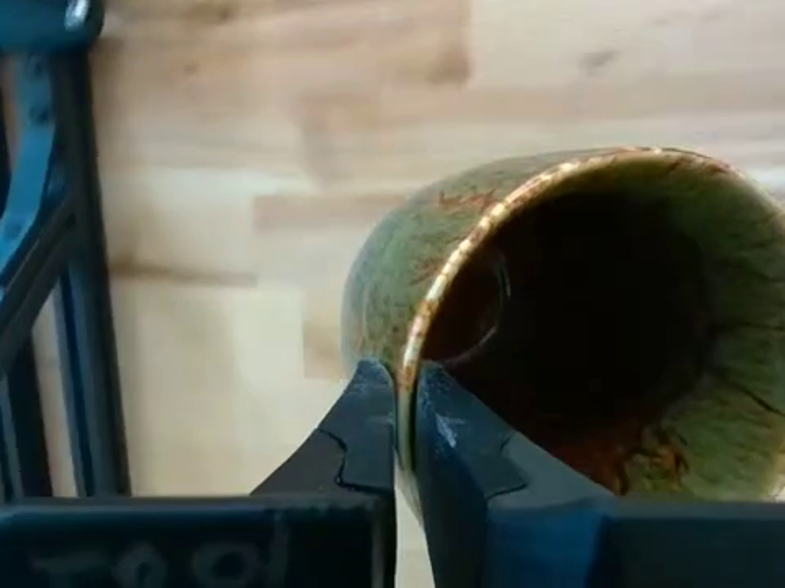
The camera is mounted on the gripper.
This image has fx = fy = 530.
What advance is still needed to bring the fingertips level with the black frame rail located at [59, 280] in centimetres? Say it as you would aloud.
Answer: fifteen centimetres
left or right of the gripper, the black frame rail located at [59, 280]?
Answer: left
